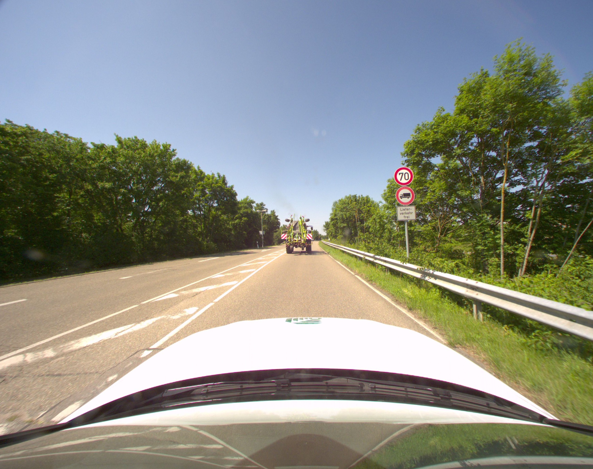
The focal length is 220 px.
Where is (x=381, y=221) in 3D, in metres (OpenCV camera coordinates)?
(8.26, -1.19, 22.57)

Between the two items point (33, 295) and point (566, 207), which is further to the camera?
point (566, 207)

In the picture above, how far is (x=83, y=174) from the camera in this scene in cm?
1425

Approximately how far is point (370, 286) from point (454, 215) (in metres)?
16.4

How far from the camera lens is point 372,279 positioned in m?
7.15

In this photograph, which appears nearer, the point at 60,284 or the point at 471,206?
the point at 60,284

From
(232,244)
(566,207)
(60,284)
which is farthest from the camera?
(232,244)

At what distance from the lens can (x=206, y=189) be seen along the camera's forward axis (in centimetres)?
2862

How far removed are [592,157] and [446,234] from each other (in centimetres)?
1284

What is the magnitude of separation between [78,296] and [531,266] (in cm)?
1723

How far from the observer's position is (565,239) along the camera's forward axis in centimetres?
950

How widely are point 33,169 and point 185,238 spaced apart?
13929 millimetres

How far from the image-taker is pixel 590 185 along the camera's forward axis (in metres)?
9.39

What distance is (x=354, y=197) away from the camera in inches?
1448

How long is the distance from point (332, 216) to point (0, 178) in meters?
38.6

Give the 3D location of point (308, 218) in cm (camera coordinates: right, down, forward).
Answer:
(68, -125, 1855)

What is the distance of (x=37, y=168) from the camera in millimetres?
12808

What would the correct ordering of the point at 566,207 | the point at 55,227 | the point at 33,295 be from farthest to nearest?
the point at 55,227, the point at 566,207, the point at 33,295

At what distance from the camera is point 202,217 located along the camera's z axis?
31241mm

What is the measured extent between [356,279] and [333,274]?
1245 mm

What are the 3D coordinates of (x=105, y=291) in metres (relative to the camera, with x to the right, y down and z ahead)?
(-5.88, 1.72, 6.69)

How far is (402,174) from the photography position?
7063 millimetres

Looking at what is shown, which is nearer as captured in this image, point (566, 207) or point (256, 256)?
point (566, 207)
